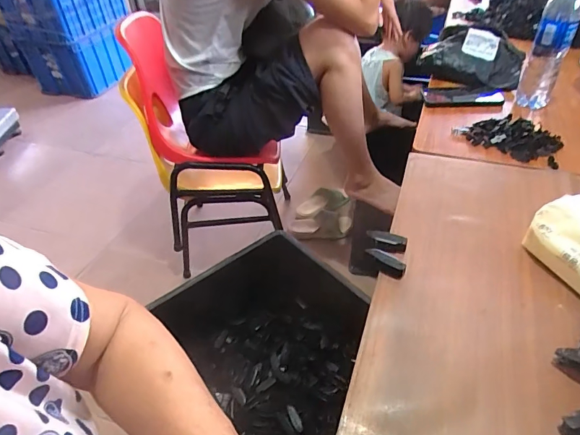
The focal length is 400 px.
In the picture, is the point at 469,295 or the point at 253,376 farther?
the point at 253,376

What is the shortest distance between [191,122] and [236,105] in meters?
0.15

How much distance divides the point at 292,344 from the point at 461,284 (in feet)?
1.74

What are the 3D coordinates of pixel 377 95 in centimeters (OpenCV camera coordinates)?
(34.6, -47.9, 158.5)

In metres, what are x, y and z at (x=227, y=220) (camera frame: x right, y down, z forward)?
(-0.187, 0.009, 1.232)

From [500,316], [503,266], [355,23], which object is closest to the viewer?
[500,316]

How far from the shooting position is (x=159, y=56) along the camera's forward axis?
1.20m

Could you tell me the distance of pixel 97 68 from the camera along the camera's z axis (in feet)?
7.75

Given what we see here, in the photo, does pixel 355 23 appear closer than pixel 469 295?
No

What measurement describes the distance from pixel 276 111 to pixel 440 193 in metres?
0.48

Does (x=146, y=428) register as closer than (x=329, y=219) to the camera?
Yes

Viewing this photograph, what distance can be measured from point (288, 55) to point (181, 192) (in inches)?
19.68

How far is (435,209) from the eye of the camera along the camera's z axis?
1.973 ft

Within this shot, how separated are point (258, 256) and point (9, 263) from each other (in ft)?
2.70

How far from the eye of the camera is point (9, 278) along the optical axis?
0.843ft

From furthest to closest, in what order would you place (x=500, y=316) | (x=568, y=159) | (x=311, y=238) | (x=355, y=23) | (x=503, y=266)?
(x=311, y=238) > (x=355, y=23) > (x=568, y=159) > (x=503, y=266) > (x=500, y=316)

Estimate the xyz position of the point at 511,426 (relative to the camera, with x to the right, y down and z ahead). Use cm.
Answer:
(21.0, 19.7, 36.7)

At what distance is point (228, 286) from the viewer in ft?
3.73

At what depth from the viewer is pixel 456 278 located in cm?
50.6

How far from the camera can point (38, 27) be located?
2.26 meters

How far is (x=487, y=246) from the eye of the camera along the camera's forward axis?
55.1cm

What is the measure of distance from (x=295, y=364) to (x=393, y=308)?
488mm

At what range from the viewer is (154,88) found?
1.25m
